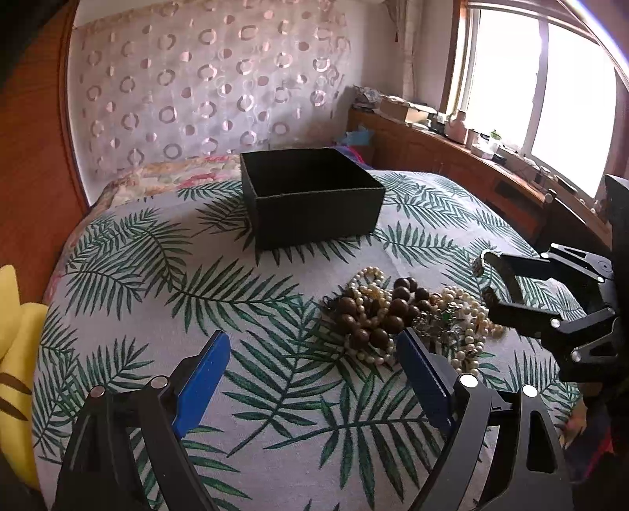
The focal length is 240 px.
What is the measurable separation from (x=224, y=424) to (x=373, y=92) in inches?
92.88

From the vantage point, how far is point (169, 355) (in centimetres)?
13.9

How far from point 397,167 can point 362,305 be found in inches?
69.63

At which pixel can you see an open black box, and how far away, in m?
(314, 196), 0.200 m

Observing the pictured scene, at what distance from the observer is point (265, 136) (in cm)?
183.2

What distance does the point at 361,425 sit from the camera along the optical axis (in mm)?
121

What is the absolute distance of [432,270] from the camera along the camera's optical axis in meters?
0.228

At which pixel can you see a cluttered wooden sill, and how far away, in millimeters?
(471, 157), 1075 millimeters

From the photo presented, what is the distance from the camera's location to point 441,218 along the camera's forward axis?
1.023ft

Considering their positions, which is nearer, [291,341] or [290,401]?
[290,401]

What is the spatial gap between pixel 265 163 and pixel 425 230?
0.219m

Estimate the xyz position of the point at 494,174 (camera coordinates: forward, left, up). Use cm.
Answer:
(97.4, -97.9, 50.4)

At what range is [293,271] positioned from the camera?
210 mm

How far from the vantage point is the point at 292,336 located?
0.164 meters

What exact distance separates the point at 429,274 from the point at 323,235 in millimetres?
113

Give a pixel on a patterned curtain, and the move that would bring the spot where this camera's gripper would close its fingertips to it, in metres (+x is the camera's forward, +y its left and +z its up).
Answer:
[203,98], offset (1.263, 0.855, 1.341)

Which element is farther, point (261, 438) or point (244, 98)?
point (244, 98)

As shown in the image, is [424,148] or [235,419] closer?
[235,419]

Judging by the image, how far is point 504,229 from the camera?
1.070ft

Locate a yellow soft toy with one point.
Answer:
(15, 344)

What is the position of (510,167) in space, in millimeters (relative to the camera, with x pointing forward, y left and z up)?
(1104, -1296, 664)
